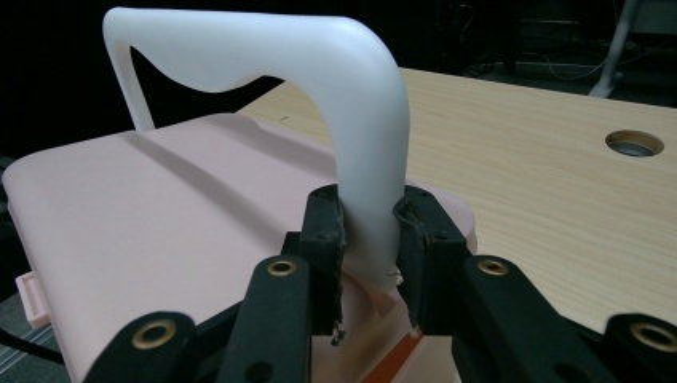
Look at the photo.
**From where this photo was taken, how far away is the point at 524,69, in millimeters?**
approximately 1723 mm

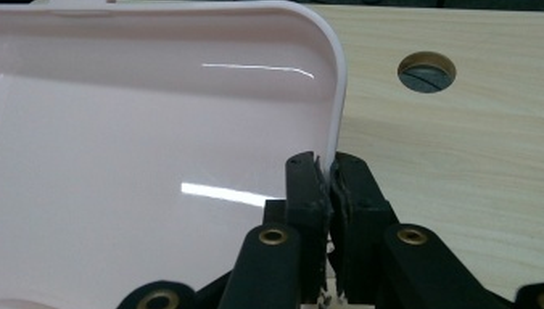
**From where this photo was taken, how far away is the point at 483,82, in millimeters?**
approximately 288 mm

